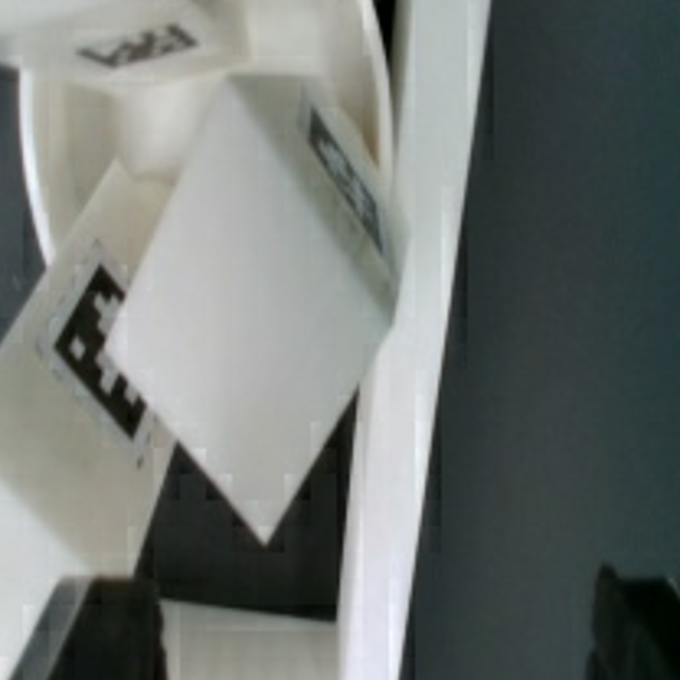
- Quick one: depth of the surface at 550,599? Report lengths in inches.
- About 9 inches.
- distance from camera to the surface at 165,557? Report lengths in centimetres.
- About 21 centimetres.
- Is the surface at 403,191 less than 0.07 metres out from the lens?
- No.
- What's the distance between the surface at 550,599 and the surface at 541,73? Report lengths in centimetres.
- About 13 centimetres.
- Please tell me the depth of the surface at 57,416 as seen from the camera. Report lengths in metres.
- About 0.11 metres.
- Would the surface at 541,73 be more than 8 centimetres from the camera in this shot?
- Yes.
